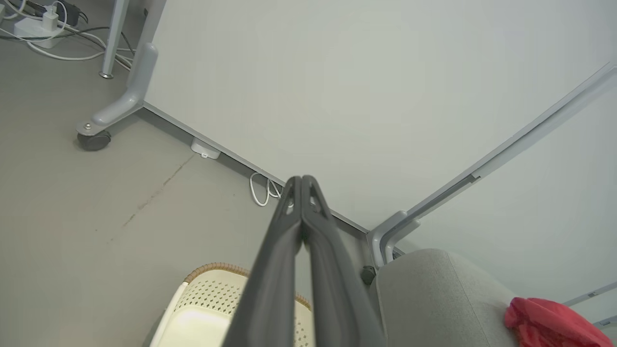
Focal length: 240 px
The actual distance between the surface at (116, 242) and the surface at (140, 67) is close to 452mm.
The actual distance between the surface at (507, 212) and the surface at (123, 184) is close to 1261mm.
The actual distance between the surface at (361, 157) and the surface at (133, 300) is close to 670mm.
